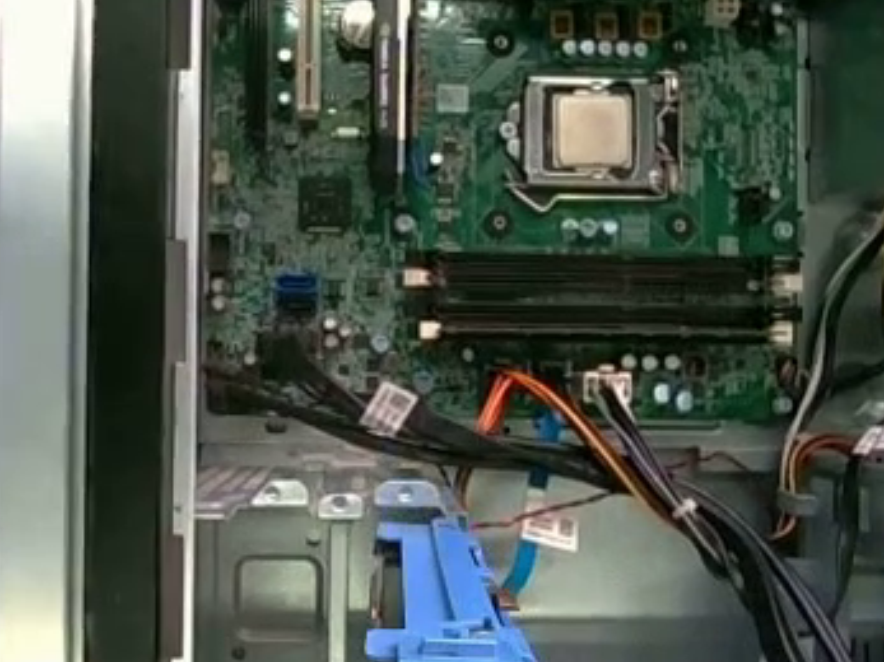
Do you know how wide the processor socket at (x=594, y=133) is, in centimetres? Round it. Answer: Somewhere near 7 centimetres.
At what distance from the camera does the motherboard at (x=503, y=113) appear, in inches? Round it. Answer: It's roughly 16 inches from the lens.
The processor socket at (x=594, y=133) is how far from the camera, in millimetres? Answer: The depth is 410 millimetres.
